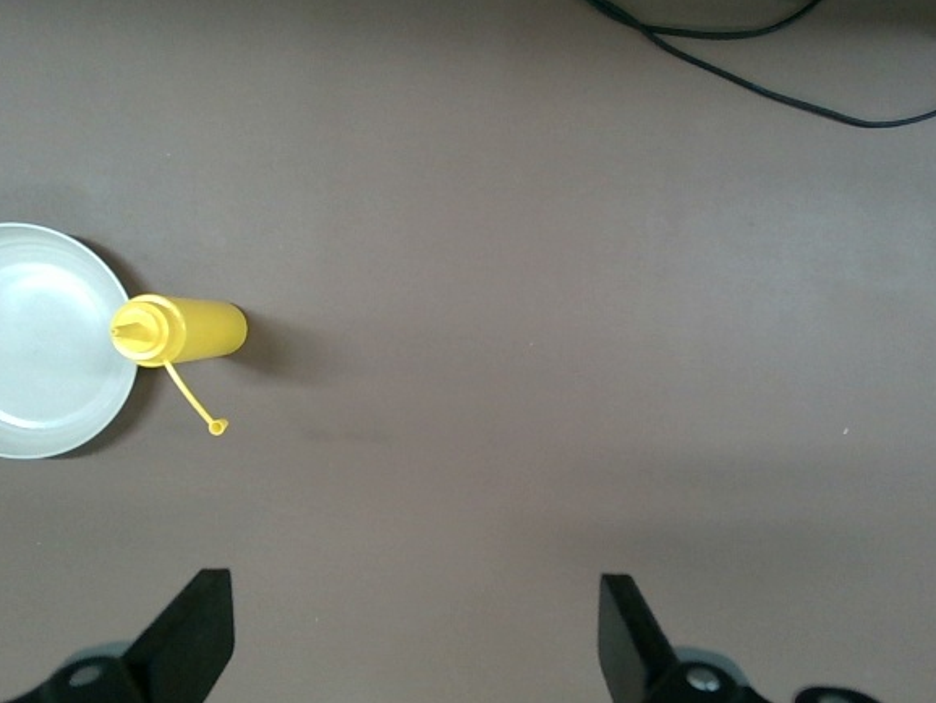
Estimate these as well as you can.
The yellow squeeze bottle at column 157, row 331 lies to the gripper's left.
Counting only the direction the gripper points, the yellow squeeze bottle at column 157, row 331 is ahead of the jaw tips by 9.7 inches.
